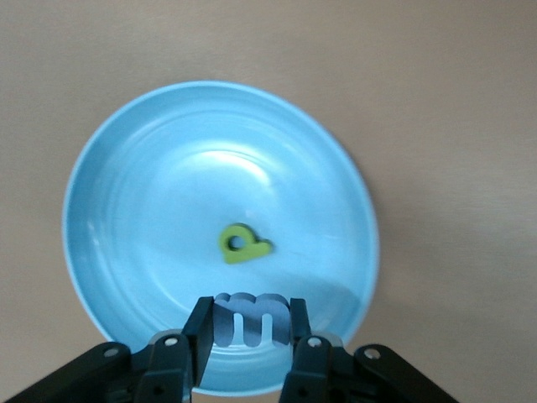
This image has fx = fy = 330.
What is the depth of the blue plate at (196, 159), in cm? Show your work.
Real size: about 18.9 cm
Edge pixels: (62, 220), (372, 207)
Size in the image = sqrt((372 - 62)^2 + (220 - 207)^2) = 310 px
Distance from the camera = focal length * real size / size in the image = 330 * 18.9 / 310 = 20.1 cm
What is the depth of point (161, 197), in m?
0.211
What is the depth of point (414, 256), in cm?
20.1
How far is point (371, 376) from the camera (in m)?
0.101
